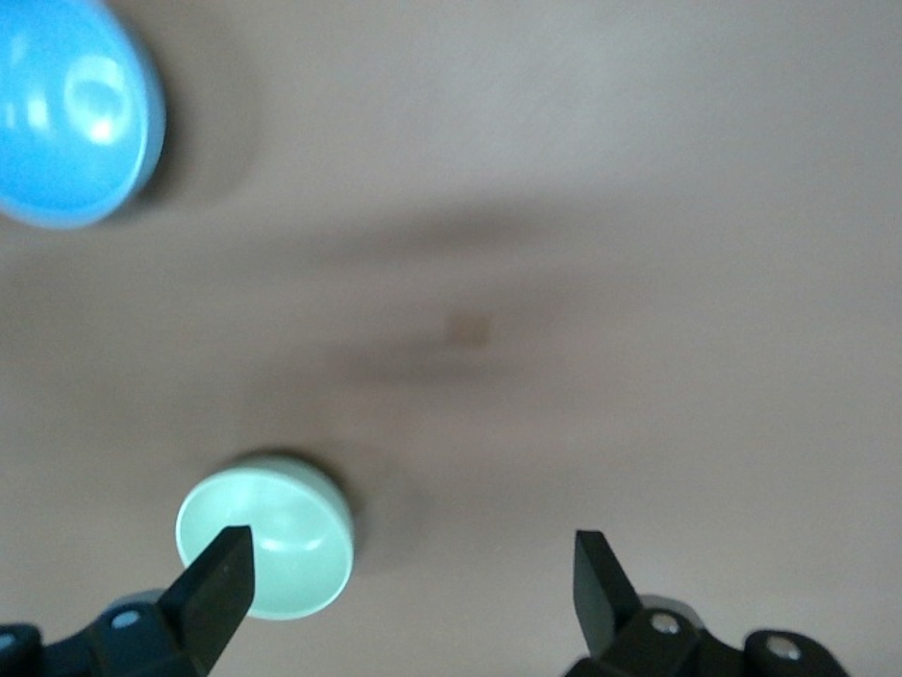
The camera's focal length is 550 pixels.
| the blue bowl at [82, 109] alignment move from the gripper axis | Left 229 mm, then up 187 mm. |
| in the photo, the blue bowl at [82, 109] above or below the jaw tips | Above. |
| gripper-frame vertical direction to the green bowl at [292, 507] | Down. |
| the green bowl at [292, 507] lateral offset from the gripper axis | Left 116 mm. |
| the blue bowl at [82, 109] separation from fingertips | 363 mm. |
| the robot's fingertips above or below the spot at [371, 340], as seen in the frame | Below. |
